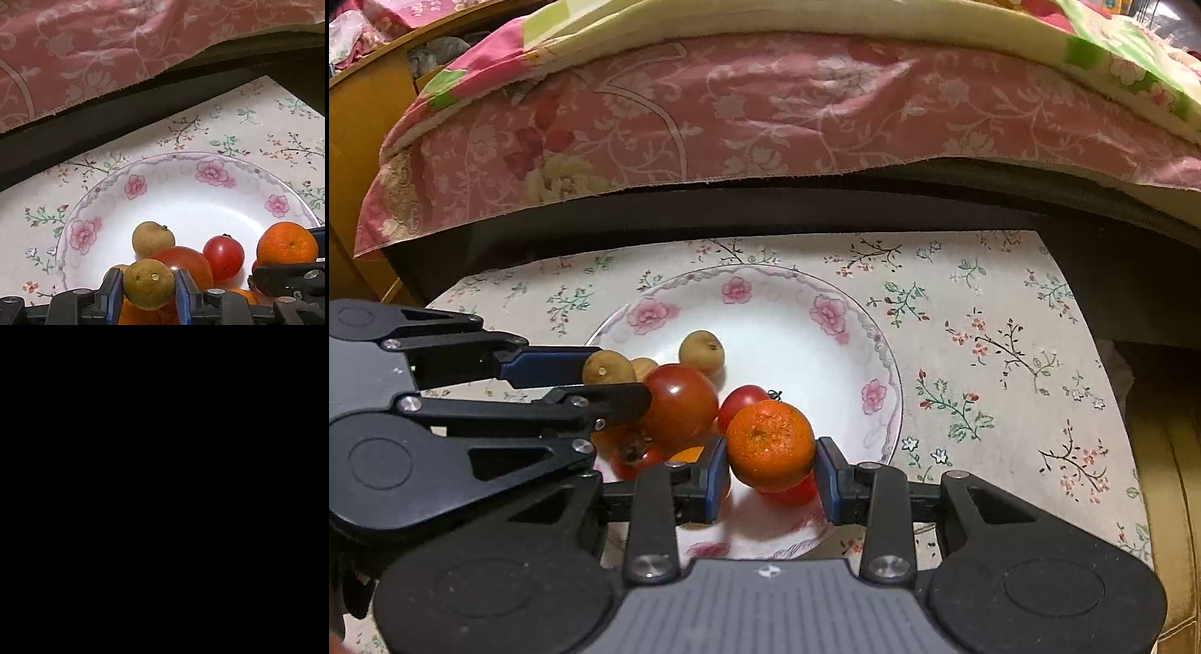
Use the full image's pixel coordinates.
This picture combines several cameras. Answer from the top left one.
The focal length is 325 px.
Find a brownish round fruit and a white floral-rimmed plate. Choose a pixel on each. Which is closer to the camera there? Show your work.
Brownish round fruit: pixel (148, 284), depth ≈ 14.5 cm
White floral-rimmed plate: pixel (136, 187), depth ≈ 25.2 cm
Comparison: 14.5 < 25.2
Closer: brownish round fruit
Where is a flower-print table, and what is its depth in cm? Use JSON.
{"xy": [305, 143], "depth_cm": 31.7}
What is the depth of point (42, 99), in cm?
25.6
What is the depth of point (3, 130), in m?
0.250
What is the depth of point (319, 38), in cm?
40.9
